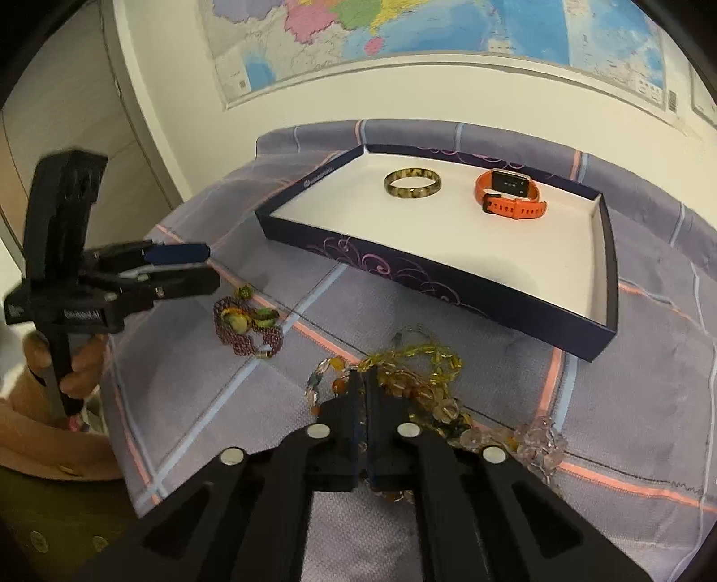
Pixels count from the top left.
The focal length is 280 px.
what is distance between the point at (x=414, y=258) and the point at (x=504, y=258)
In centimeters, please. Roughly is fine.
About 8 centimeters
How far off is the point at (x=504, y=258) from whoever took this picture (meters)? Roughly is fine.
About 0.18 meters
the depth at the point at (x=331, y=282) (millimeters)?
About 201 millimeters
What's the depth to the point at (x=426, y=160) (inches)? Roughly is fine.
About 11 inches
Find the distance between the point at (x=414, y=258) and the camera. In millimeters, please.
About 157 millimeters
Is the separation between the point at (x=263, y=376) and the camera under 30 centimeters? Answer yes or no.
Yes
